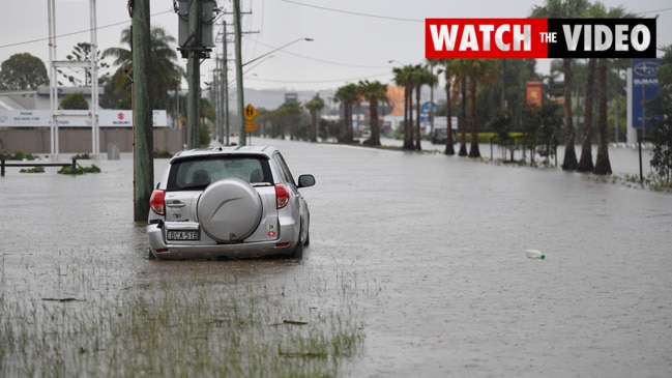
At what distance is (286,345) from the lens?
8.32m

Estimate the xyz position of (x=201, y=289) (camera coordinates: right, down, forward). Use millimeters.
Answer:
(-1395, 1041, 11484)

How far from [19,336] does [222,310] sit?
77.4 inches

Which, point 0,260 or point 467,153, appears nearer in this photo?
point 0,260

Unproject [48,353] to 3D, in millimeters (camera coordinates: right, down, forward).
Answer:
(-2091, 1196, 8047)

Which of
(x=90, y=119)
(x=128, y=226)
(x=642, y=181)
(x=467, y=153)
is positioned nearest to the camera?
(x=128, y=226)

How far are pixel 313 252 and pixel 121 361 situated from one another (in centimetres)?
784

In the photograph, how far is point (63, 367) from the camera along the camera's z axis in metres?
7.52

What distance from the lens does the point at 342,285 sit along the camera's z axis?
11914mm

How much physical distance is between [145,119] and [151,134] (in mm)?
438

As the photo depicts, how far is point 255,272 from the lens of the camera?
13.0 meters

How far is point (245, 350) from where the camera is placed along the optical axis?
812 centimetres

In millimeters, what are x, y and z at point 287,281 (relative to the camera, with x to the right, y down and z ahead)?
(-537, 1018, 12234)

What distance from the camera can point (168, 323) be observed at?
9.29 m

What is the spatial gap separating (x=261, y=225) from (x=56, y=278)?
262 cm

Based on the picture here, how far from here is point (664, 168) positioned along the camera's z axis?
3338 centimetres

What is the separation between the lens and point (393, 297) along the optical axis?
1102 cm

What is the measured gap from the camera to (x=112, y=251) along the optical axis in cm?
1560

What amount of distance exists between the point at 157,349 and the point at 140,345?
0.23 metres

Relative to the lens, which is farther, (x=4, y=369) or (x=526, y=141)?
(x=526, y=141)

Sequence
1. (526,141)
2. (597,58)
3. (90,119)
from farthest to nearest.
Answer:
(90,119) > (526,141) > (597,58)

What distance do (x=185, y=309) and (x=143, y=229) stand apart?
9257 mm
